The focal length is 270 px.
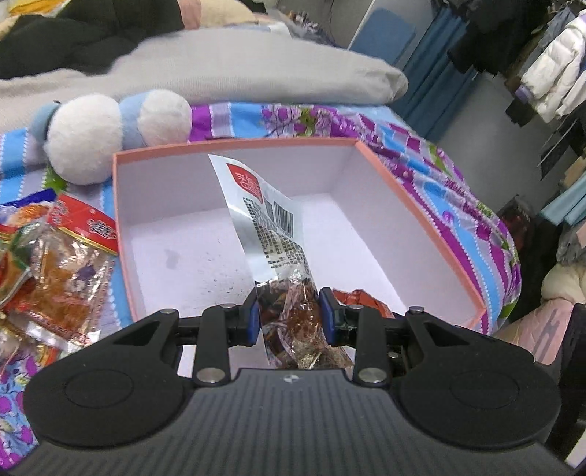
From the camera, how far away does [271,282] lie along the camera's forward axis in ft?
0.452

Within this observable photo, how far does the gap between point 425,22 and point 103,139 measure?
244.2cm

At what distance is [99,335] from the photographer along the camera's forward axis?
0.722 ft

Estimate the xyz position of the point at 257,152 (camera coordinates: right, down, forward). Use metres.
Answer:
(-0.043, -0.095, 0.325)

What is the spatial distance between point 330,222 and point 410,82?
2.274 metres

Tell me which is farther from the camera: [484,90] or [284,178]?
[484,90]

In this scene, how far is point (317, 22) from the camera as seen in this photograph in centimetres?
163.4

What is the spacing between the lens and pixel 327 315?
0.388ft

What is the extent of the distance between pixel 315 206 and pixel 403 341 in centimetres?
35.8

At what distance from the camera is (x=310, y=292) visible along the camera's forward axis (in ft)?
0.479

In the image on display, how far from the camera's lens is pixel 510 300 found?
61.3 centimetres

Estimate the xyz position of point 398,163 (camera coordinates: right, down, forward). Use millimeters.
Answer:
(246, -155, 591)

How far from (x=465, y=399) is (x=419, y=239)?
0.326 m

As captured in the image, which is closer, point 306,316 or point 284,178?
point 306,316

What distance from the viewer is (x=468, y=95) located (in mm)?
1722

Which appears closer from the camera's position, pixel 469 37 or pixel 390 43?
pixel 469 37

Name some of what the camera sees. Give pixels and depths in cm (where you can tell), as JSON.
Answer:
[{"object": "open pink box", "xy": [234, 143], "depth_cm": 29.7}, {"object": "clear snack packet", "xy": [271, 226]}]

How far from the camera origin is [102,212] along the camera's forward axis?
0.304 meters
